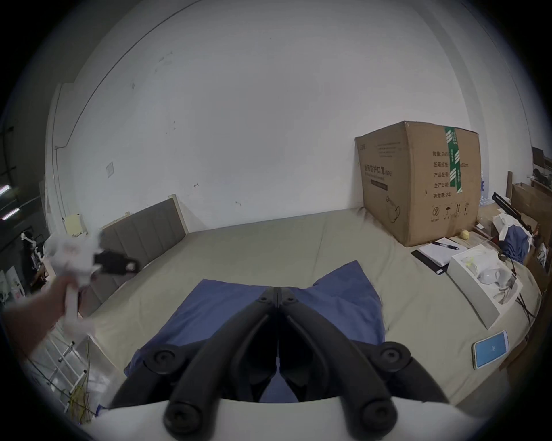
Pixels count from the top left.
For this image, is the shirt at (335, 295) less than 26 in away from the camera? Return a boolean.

true

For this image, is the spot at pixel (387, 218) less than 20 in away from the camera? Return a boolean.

false

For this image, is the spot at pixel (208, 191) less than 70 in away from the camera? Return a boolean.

true

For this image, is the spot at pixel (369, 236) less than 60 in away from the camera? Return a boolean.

true

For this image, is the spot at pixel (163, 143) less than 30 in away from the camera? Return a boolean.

false

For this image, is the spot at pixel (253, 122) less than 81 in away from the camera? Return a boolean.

true

